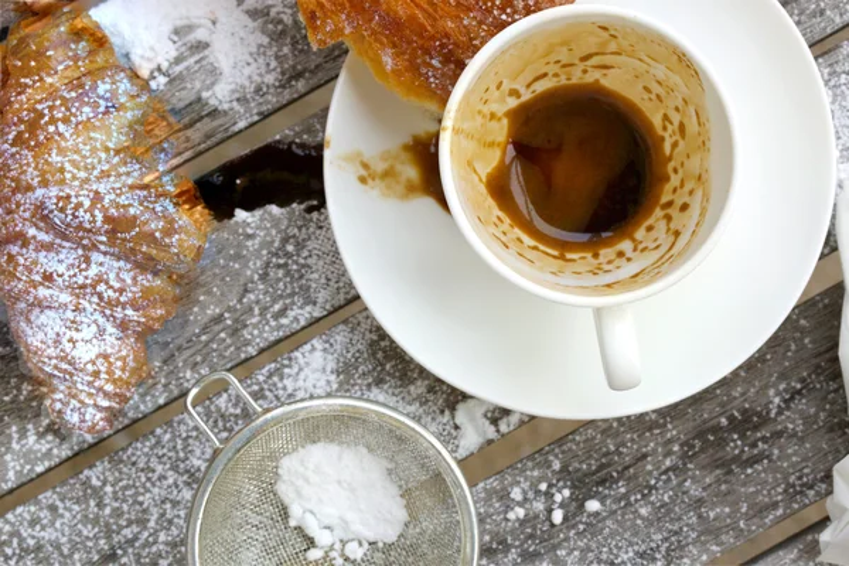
**Depth to the sieve handle seen at (201, 387), please. Report lengths in inches. Return JSON.**
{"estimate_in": 15.7}

**The cup handle seen at (619, 347) width in inches? Return JSON.**
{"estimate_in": 0.4}

**What does the sieve handle seen at (201, 387) measure across in inches? Return JSON.**
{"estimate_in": 0.7}

**What is the distance between the camera and the cup handle seen at (619, 347) in inches? Return JSON.**
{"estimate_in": 13.4}

